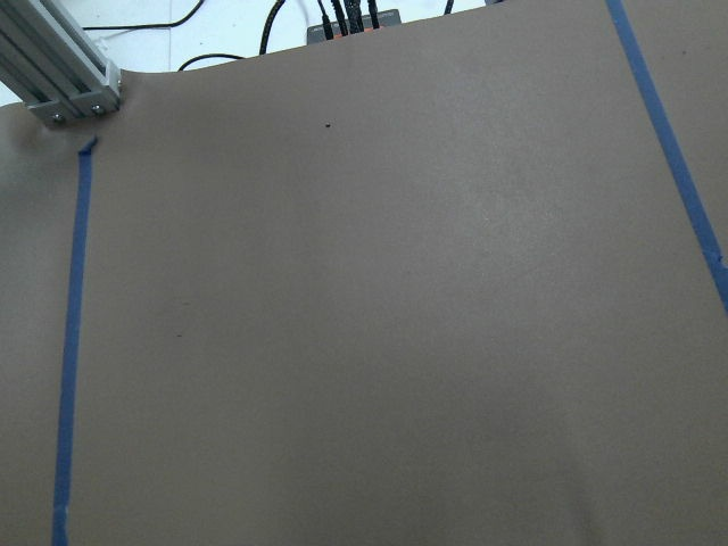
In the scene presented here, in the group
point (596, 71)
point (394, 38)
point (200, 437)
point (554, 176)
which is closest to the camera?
point (200, 437)

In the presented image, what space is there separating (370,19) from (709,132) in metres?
0.301

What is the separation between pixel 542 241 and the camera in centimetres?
32.2

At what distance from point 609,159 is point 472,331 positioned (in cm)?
14.4

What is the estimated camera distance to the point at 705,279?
0.300m

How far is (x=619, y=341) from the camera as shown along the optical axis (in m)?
0.294

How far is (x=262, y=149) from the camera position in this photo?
1.239 ft

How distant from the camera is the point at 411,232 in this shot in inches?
13.27

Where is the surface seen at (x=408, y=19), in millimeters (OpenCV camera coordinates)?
(42, -245, 512)

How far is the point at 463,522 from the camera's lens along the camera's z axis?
0.894 feet

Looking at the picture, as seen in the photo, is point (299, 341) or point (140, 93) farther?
point (140, 93)

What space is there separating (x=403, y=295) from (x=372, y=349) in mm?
39

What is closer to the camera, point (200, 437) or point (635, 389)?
point (635, 389)

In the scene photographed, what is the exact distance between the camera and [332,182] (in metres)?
0.359

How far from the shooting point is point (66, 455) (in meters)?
0.317

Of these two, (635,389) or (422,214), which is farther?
(422,214)

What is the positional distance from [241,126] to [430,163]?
143mm

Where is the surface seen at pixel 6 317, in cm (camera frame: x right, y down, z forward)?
(-24.5, 3.2, 35.8)

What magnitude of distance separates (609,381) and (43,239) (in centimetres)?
38.4

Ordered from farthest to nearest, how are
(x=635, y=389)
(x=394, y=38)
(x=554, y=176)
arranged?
1. (x=394, y=38)
2. (x=554, y=176)
3. (x=635, y=389)

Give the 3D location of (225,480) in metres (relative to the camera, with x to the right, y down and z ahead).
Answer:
(-0.079, 0.118, 0.297)

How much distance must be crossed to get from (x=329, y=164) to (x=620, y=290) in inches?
7.95

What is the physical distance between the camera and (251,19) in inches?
22.47
